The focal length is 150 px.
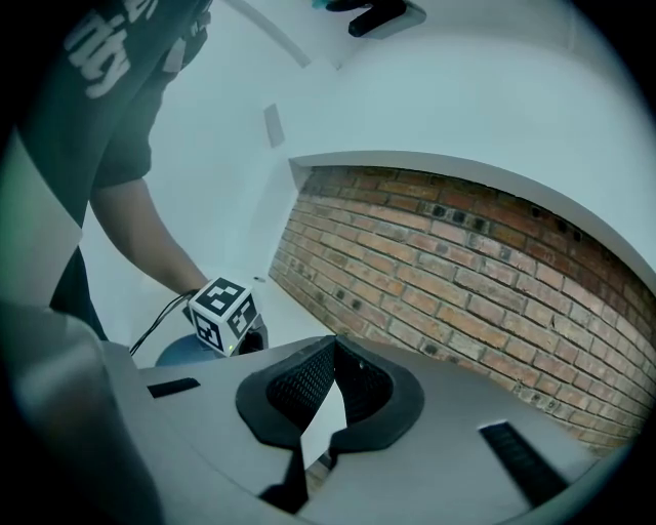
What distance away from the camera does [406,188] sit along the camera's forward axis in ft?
1.59

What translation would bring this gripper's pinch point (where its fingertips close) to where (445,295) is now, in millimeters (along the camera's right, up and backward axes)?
(337, -44, -279)

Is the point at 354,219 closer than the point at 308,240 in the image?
Yes

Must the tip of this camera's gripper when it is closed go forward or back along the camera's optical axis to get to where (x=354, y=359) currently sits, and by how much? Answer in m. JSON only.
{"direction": "back", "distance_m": 0.027}

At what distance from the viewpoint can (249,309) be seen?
0.636 feet

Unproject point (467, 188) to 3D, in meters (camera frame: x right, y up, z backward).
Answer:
(0.430, 0.233, -0.367)

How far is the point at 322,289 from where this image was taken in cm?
64.0

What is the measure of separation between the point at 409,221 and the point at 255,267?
2.458 ft

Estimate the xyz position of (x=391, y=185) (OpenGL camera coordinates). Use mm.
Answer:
(222, 285, -519)

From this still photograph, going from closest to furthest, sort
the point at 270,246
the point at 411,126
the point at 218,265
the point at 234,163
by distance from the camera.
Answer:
1. the point at 411,126
2. the point at 234,163
3. the point at 218,265
4. the point at 270,246

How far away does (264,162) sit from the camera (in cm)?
63.0

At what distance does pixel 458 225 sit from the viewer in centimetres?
38.2

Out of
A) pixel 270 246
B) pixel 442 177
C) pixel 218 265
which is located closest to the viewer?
pixel 442 177

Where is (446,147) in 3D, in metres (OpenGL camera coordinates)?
(0.288, 0.288, -0.282)

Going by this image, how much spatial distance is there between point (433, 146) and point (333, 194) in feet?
1.45

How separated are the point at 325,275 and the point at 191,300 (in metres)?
0.51

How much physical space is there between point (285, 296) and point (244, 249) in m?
0.32

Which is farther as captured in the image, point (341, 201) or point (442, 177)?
point (341, 201)

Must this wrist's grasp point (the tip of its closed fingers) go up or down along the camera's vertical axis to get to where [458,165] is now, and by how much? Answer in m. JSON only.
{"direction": "up", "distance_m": 0.302}

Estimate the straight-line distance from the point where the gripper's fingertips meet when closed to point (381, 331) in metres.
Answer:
0.45

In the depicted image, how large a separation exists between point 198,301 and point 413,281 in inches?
20.02

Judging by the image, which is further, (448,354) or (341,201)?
(341,201)

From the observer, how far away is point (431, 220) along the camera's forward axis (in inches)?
16.96

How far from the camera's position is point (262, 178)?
65.4cm

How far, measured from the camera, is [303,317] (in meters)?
0.61

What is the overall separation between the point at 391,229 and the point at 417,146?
10.51 inches

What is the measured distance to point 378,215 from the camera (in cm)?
53.5
